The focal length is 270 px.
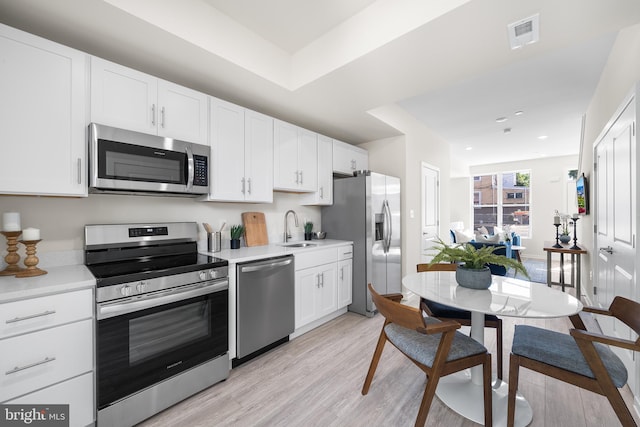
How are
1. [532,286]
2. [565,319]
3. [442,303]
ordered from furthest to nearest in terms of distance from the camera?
[565,319] → [532,286] → [442,303]

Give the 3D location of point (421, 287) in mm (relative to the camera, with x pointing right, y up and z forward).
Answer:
(701, -511, 1872)

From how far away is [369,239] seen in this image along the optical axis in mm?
3371

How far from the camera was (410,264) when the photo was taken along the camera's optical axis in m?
4.08

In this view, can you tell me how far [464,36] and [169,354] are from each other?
114 inches

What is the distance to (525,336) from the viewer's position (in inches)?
65.6

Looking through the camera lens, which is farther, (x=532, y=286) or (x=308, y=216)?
(x=308, y=216)

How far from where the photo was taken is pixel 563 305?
1.51 metres

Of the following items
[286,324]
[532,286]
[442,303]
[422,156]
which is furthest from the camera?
[422,156]

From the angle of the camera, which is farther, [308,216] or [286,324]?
[308,216]

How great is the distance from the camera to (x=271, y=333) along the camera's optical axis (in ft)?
8.13

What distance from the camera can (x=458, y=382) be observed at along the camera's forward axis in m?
2.02

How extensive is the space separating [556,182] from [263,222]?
8275mm

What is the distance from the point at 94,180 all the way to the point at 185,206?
831 millimetres

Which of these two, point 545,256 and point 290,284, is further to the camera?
point 545,256

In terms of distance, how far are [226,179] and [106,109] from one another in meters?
0.97

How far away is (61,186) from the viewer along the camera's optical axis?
1671 millimetres

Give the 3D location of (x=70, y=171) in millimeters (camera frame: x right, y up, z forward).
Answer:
(-1570, 264, 1705)

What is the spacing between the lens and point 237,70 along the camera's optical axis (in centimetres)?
221

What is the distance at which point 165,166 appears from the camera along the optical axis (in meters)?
2.10

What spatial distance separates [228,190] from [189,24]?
1.27 metres

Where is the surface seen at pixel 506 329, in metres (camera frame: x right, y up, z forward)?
(2.07, -1.29, 3.01)

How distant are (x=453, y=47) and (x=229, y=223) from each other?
2.51 metres
